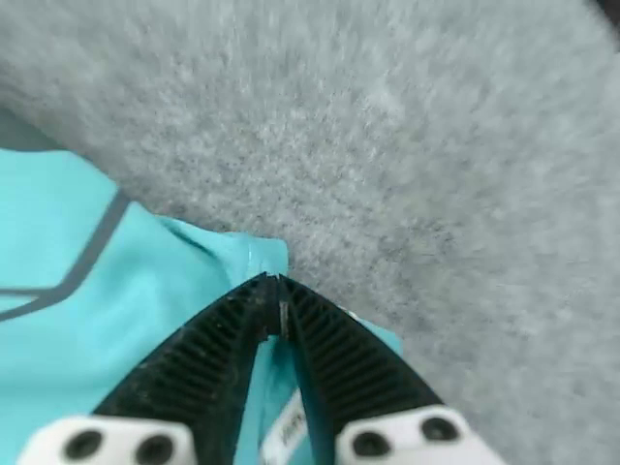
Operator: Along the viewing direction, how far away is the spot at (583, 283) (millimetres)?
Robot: Roughly 208 mm.
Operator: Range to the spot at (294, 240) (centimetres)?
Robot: Roughly 15.8 cm.
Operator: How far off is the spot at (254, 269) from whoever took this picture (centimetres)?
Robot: Roughly 13.8 cm.
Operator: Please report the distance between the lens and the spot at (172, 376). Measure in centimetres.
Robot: Roughly 9.0 cm.
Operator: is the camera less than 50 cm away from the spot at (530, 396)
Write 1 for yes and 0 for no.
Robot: 1
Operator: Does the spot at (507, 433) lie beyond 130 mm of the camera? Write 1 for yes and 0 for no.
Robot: 1
